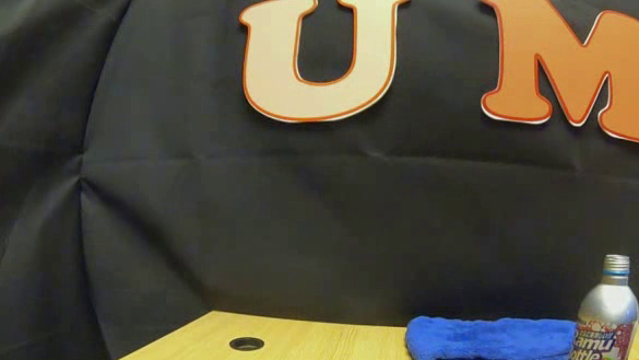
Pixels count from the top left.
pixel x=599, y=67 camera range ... 0.44 metres
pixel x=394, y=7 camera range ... 0.56 metres
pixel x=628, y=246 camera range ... 0.44 metres
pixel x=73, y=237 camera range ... 0.57 metres
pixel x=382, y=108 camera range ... 0.56 metres
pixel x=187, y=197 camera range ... 0.63 metres
